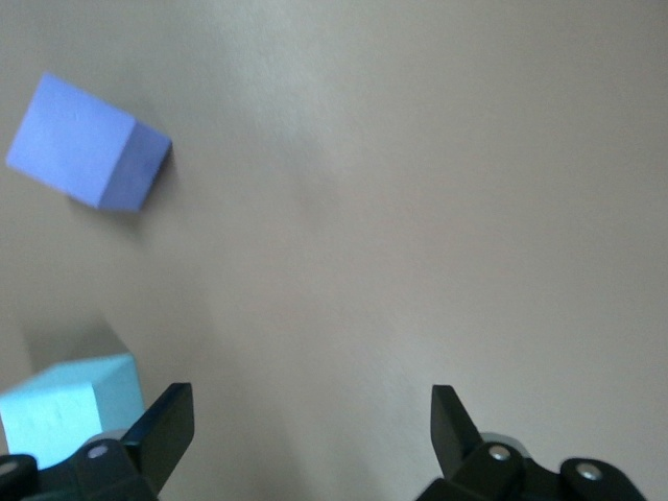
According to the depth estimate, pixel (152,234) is 0.308 m from the camera.
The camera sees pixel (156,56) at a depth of 0.298 m.
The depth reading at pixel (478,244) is 0.321 m.
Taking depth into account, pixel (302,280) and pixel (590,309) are 0.237 m apart.
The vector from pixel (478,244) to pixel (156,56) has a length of 0.284 m.
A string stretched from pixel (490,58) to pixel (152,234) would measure 0.293 m.
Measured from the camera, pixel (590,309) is 0.330 m away.
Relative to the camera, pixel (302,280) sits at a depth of 0.316 m.
